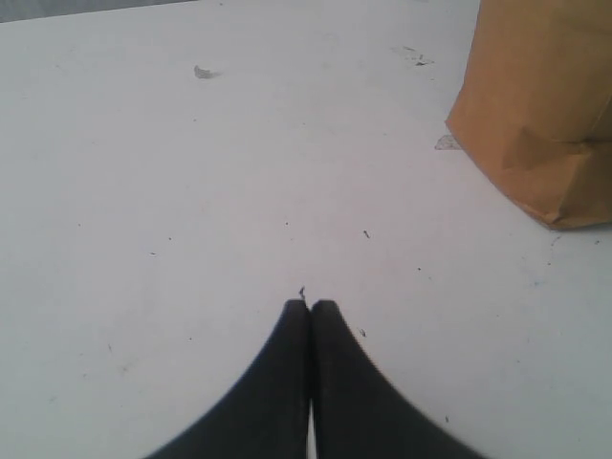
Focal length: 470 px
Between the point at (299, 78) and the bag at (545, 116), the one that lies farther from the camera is the point at (299, 78).
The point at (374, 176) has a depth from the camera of 36.9 centimetres.
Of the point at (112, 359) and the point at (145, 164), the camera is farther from the point at (145, 164).
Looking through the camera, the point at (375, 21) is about 57.9 centimetres away.
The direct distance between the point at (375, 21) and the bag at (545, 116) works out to 35.0 centimetres.
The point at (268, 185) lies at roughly 36.6 centimetres from the camera.
